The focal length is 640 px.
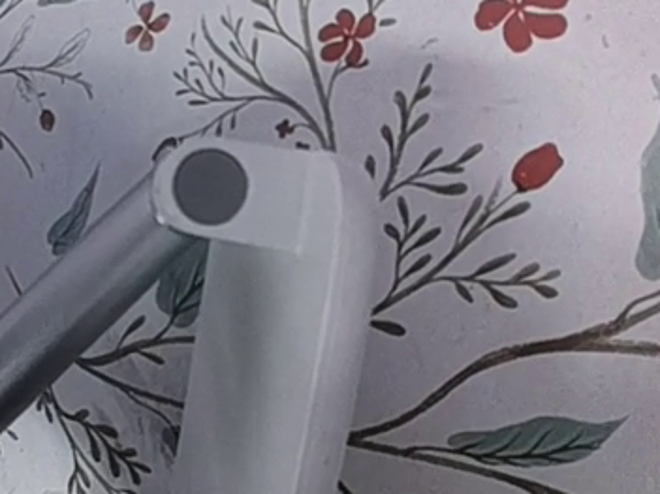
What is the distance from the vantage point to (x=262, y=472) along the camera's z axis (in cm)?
7.5

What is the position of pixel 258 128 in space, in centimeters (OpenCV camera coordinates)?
(-1.5, -2.5, 13.2)

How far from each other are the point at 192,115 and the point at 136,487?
87 millimetres

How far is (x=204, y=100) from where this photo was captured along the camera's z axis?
0.139m

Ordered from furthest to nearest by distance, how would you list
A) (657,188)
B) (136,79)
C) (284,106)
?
1. (136,79)
2. (284,106)
3. (657,188)

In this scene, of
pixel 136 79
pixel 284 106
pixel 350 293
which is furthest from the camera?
pixel 136 79

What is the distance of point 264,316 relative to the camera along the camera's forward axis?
7.9cm

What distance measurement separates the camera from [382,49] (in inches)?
4.72

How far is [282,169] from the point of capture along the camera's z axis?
0.243 feet

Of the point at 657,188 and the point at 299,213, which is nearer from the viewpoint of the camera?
the point at 299,213

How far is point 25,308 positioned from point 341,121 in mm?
70

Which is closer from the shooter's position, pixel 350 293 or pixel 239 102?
pixel 350 293

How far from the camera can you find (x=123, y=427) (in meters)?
0.140

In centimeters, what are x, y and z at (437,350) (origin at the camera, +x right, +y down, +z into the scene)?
(1.9, 1.8, 10.9)

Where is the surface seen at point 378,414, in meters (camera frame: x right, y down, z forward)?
(0.009, 0.030, 0.112)

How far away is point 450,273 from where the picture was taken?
10.9 cm

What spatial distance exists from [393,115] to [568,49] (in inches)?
1.36

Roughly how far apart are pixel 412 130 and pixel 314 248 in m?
0.052

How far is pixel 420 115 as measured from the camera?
0.377 feet

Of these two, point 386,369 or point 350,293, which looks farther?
point 386,369

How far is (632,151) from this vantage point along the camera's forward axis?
97 mm

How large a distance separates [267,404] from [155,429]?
71 mm
